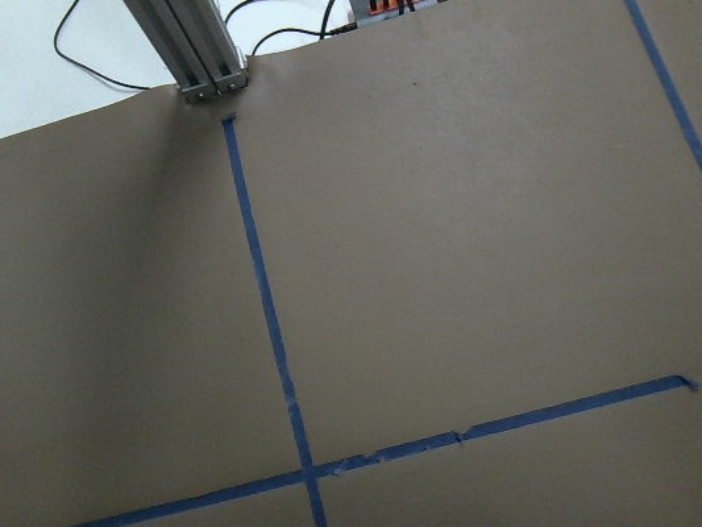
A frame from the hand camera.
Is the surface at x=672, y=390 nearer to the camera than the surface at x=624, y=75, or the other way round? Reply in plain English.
The surface at x=672, y=390 is closest.
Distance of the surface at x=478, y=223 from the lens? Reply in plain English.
About 535 millimetres.
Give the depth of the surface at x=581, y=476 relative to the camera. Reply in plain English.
I'd estimate 467 millimetres.
